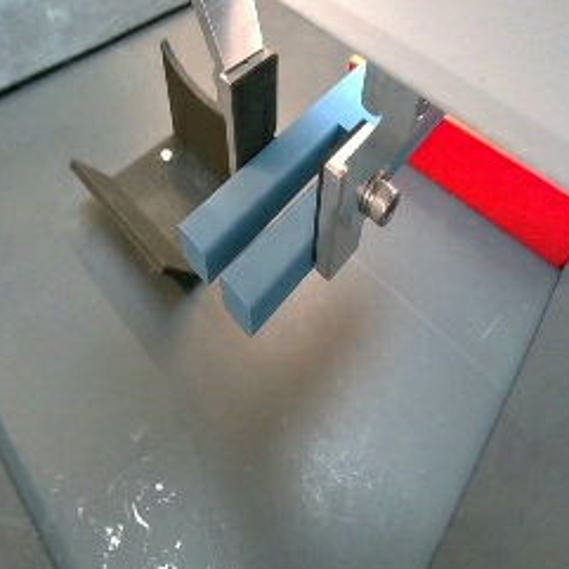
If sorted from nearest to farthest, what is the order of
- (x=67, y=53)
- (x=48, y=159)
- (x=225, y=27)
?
(x=225, y=27) < (x=48, y=159) < (x=67, y=53)

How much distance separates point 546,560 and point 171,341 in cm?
22.9

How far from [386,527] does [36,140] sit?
394 mm

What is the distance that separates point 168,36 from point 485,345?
43.8cm

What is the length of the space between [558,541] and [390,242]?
0.619 feet

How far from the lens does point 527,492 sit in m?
0.198

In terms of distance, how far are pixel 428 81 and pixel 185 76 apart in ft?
0.925

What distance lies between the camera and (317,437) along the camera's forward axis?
236 mm

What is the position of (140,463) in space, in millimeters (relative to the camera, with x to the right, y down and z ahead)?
(-88, 82, 221)

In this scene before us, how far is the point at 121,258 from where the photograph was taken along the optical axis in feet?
0.959

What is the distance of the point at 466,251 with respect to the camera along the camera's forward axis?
0.318m

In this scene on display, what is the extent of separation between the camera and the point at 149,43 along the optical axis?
1.463 ft

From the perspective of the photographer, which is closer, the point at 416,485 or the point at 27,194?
the point at 416,485

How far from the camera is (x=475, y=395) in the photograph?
25.6cm

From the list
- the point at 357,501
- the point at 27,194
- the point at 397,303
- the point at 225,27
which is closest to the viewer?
the point at 225,27

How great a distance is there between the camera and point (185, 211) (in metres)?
0.310

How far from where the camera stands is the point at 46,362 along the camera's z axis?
9.72 inches

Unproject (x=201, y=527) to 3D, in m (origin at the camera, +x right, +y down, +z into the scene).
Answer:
(-0.047, 0.104, 0.208)

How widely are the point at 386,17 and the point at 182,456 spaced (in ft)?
0.692

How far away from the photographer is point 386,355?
26.7 centimetres

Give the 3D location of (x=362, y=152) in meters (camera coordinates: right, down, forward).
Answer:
(0.024, -0.030, 0.112)

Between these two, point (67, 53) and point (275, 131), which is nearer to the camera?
point (275, 131)

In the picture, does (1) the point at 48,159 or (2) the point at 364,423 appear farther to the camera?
(1) the point at 48,159
